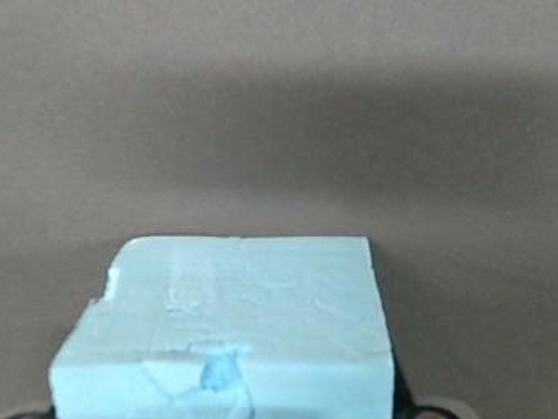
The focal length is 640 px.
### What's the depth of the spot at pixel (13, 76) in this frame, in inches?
5.9 inches

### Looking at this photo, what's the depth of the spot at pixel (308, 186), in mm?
155 millimetres

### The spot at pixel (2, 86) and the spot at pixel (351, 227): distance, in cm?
9.1 centimetres

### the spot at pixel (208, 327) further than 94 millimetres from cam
yes

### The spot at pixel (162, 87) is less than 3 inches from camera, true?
no

